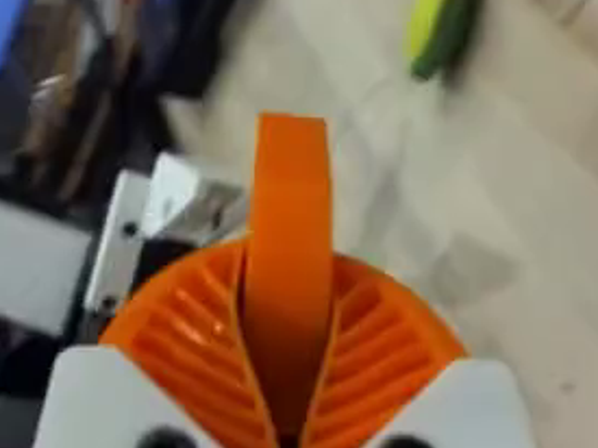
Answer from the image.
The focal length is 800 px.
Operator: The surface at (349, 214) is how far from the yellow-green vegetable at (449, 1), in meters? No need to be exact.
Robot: About 0.16 m.
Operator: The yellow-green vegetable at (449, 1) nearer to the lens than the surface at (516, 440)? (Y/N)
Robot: N.
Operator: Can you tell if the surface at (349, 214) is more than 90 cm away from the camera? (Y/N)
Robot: N.
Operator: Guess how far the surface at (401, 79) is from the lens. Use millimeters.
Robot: About 560 mm.
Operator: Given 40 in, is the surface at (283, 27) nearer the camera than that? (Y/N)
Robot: Y.
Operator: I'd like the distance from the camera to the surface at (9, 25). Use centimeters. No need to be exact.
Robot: About 176 cm.
